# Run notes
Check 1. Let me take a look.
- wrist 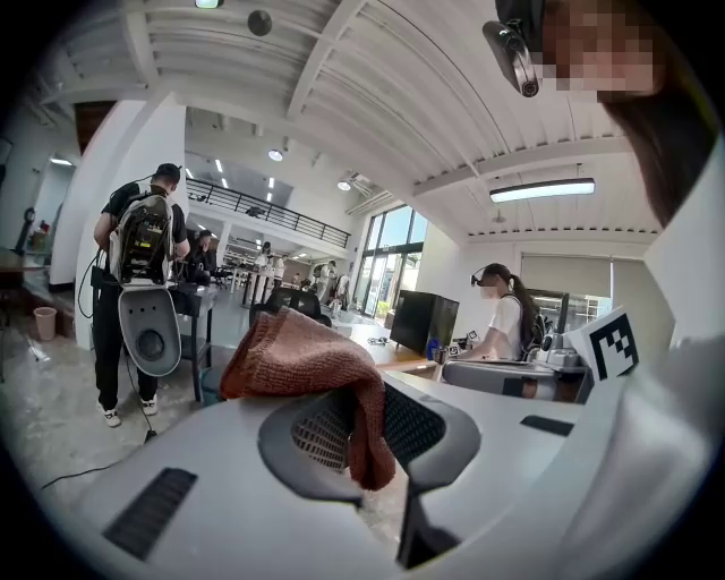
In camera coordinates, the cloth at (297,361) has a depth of 0.08m.
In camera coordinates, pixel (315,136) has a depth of 1.48m.
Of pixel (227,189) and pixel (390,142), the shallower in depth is pixel (390,142).
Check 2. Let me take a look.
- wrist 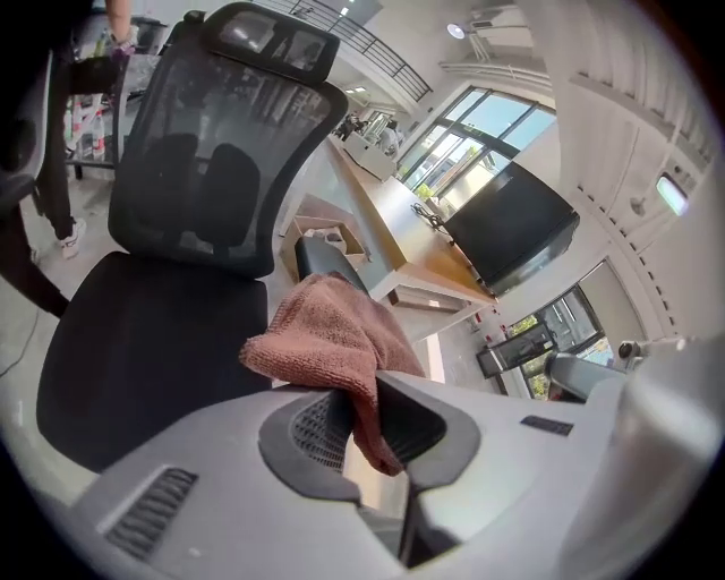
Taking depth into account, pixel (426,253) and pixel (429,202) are 3.88m apart.
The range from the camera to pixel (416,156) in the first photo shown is 1.80m.
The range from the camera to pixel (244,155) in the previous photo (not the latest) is 4.30m.
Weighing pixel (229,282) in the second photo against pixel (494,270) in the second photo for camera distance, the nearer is pixel (229,282) in the second photo.
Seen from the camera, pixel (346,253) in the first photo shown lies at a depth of 7.64m.
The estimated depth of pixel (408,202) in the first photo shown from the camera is 2.43m.
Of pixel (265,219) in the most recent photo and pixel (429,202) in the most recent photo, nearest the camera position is pixel (265,219) in the most recent photo.
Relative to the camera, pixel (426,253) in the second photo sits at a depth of 0.36m.
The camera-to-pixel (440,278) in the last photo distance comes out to 0.34m.
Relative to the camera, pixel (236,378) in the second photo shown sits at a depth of 0.26m.
